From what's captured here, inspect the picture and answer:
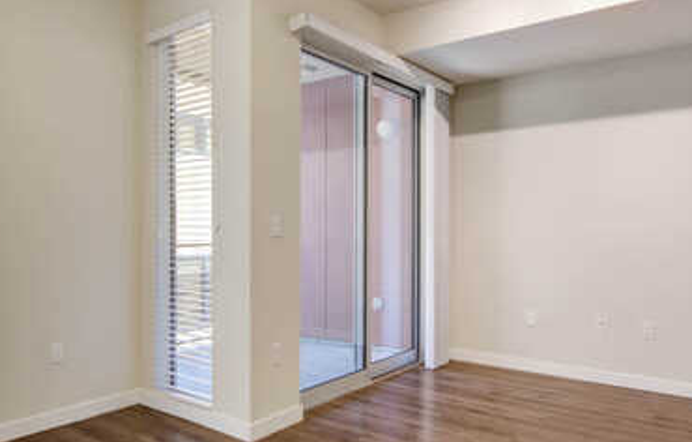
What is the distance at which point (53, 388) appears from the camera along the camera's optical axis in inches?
131

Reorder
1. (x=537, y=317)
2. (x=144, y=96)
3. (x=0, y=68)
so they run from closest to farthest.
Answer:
(x=0, y=68) → (x=144, y=96) → (x=537, y=317)

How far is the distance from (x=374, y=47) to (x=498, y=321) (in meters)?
2.53

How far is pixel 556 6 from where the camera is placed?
3.54 m

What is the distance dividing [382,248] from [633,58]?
7.79 ft

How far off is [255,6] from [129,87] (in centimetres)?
112

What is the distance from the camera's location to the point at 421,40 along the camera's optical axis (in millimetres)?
4133

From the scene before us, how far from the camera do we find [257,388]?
10.5ft

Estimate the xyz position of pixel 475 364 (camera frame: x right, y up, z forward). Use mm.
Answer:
(1124, -1245, 4991)

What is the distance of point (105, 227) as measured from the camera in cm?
361

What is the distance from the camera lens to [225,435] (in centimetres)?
323

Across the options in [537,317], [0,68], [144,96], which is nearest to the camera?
[0,68]

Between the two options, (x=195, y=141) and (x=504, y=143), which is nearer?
(x=195, y=141)

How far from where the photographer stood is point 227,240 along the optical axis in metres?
3.30

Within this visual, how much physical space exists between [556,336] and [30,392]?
3.80 metres

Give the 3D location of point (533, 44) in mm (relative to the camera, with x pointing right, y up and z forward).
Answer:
(1302, 1229, 4015)

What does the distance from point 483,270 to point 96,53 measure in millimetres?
3484

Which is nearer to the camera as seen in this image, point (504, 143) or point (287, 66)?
point (287, 66)

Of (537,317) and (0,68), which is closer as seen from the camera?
(0,68)

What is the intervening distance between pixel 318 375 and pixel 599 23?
9.63 feet

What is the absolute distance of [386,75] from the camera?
4432 mm

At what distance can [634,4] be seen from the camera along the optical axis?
3340 millimetres

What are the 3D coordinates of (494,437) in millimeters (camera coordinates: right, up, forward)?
(844, -1234, 3278)
